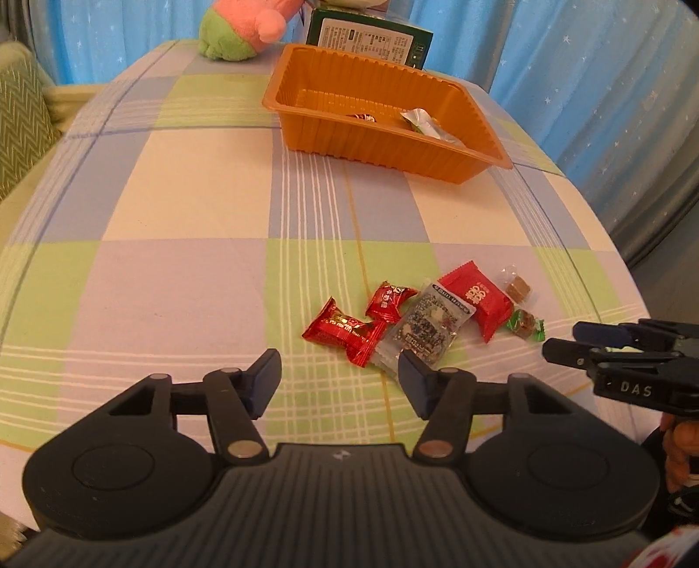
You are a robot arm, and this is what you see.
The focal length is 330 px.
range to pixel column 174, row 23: 25.1 inches
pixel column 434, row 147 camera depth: 11.9 inches
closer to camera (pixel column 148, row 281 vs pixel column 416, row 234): pixel column 148, row 281
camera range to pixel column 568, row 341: 7.6 inches
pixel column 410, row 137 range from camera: 11.2 inches
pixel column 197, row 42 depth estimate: 20.1 inches
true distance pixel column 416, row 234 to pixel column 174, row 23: 37.4 inches
